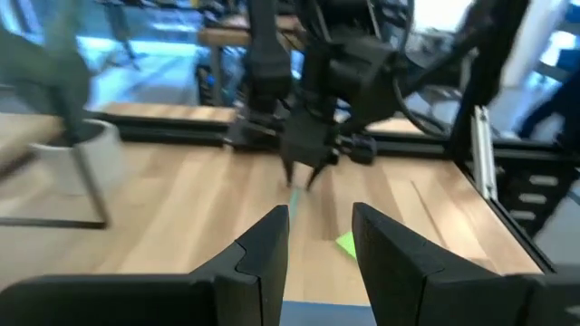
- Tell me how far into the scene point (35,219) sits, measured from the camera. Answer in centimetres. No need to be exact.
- 37 cm
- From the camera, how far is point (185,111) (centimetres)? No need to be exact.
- 67 cm
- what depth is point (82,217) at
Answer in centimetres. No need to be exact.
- 38 cm
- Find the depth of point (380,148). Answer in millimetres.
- 552 mm
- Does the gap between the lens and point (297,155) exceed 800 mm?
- no
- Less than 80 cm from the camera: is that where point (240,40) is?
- no
